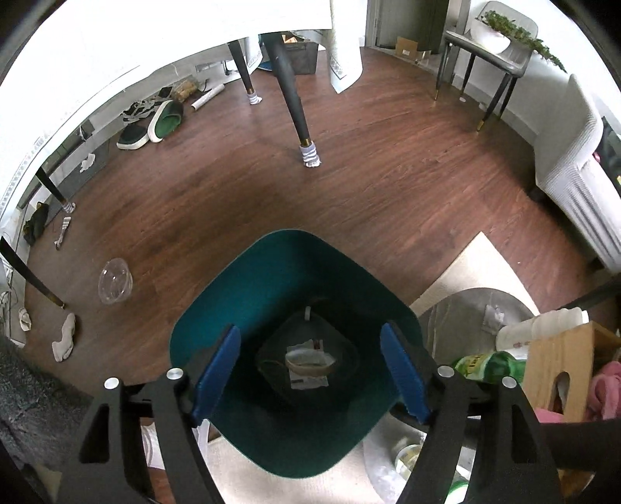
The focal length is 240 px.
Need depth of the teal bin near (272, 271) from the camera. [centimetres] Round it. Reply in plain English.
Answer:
About 32cm from the camera.
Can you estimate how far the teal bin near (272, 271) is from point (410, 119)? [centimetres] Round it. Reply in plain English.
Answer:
93cm
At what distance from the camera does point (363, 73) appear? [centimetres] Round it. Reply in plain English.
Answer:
Maybe 105cm.
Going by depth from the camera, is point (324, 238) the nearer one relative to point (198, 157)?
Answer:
Yes.
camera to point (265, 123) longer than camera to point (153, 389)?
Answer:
Yes.
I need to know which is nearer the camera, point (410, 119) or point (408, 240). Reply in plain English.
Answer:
I'd say point (408, 240).
